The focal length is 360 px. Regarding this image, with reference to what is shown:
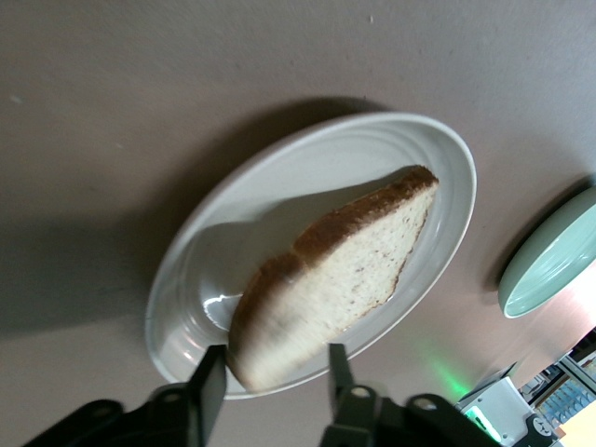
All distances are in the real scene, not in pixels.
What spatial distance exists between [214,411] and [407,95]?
16.9 cm

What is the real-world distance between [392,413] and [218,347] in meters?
0.077

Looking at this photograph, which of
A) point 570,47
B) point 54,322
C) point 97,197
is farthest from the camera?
point 570,47

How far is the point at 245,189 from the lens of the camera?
15.6 centimetres

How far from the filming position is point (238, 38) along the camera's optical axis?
127 mm

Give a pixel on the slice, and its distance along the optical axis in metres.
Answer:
(345, 270), 0.175 metres

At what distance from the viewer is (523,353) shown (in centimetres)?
83.9

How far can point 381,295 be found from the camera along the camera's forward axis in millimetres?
227

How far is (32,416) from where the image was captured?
0.621ft

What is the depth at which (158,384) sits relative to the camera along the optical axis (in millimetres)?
226

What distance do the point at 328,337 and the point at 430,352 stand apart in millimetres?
319

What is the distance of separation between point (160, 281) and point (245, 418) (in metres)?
0.227

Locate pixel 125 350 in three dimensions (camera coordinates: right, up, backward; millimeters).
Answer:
(-95, -67, -194)

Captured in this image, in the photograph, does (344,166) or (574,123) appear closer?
(344,166)

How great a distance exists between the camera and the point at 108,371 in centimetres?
19.7

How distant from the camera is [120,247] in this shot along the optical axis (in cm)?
15.5

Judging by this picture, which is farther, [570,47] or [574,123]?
[574,123]

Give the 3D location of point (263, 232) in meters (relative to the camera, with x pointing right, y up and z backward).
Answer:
(-0.019, -0.002, -0.179)

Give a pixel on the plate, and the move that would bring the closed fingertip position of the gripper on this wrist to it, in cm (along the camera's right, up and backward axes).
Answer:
(280,191), offset (0.1, 7.9, -0.4)
